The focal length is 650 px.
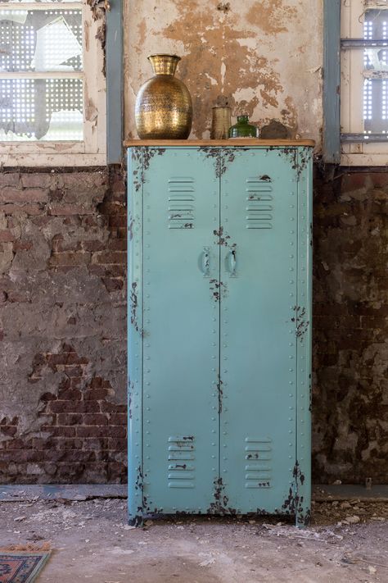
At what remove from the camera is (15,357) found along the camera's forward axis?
3791 millimetres

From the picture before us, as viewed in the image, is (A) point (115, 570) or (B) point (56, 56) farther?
(B) point (56, 56)

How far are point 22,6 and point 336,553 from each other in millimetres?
3361

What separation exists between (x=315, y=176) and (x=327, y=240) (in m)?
0.37

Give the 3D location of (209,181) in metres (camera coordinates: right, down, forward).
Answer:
(0.08, -0.53, 3.17)

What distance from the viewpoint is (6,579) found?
266 centimetres

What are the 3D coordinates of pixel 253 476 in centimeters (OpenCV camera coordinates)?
(29, 91, 321)

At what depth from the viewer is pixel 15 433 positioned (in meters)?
3.80

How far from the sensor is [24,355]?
12.4ft

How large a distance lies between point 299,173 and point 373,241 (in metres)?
0.83

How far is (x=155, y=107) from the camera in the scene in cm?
329

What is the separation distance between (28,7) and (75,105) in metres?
0.61

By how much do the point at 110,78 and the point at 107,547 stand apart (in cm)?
250

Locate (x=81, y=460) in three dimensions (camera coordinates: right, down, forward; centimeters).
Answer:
(-66, 98, 381)

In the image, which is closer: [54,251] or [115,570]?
[115,570]

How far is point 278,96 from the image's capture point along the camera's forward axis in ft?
12.3

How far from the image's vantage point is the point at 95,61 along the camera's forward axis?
3.78 meters

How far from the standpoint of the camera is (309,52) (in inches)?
148

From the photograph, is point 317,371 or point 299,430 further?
point 317,371

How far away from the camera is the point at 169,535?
3.13 meters

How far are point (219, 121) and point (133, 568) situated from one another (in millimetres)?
2269
